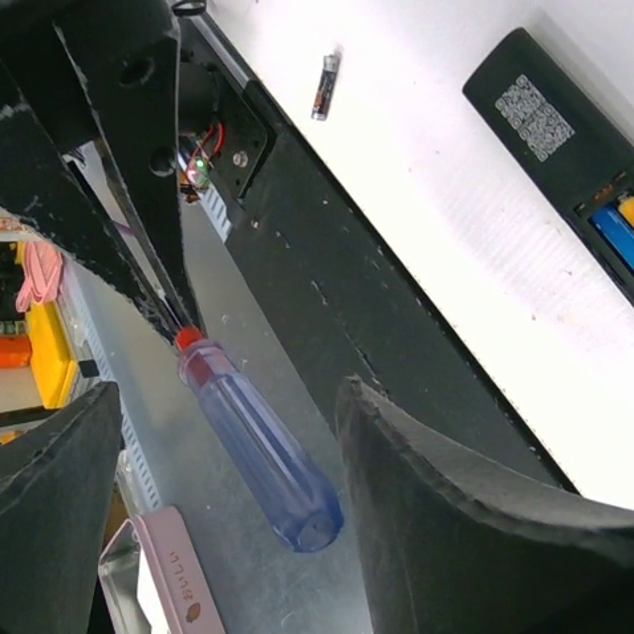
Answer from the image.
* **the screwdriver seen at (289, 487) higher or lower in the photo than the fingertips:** lower
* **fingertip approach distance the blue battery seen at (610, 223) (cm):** 11.1
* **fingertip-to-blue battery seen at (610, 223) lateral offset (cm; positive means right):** 16.7
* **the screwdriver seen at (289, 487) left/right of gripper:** right
